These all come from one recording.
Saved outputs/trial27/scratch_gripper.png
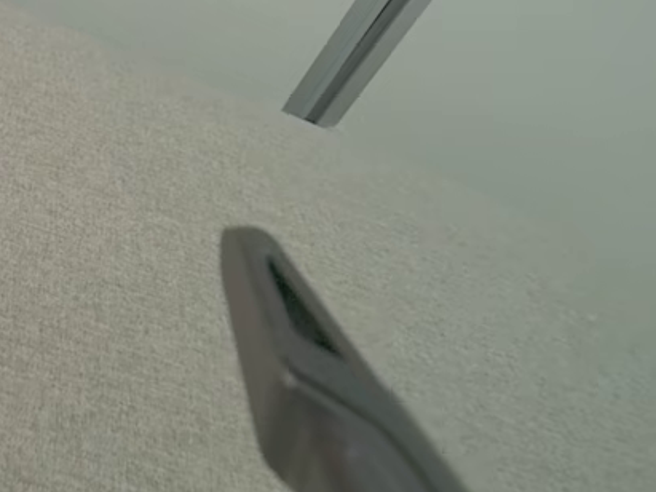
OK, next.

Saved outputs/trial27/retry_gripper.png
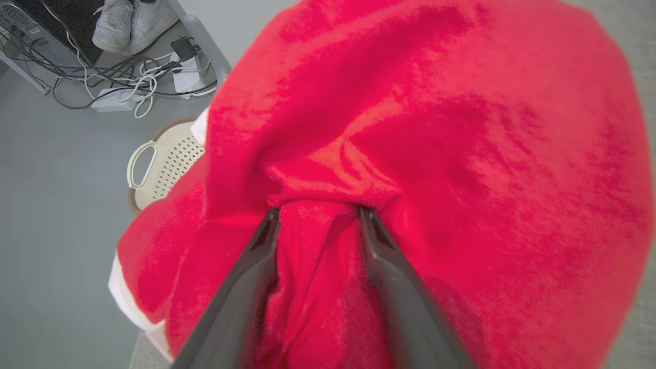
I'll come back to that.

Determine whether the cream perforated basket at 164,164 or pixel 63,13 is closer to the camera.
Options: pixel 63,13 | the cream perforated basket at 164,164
the cream perforated basket at 164,164
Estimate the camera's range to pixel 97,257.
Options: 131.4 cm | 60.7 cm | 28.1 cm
60.7 cm
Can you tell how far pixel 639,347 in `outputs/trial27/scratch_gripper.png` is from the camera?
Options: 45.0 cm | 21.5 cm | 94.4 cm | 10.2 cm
45.0 cm
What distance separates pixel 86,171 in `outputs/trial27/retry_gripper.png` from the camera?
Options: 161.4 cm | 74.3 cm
74.3 cm
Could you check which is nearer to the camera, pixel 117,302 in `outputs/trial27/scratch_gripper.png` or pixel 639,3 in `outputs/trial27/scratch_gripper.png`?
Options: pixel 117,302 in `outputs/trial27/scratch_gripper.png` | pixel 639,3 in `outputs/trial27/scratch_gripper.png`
pixel 117,302 in `outputs/trial27/scratch_gripper.png`
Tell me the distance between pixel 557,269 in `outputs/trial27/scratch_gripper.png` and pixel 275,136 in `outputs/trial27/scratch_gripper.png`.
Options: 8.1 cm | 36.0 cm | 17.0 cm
17.0 cm
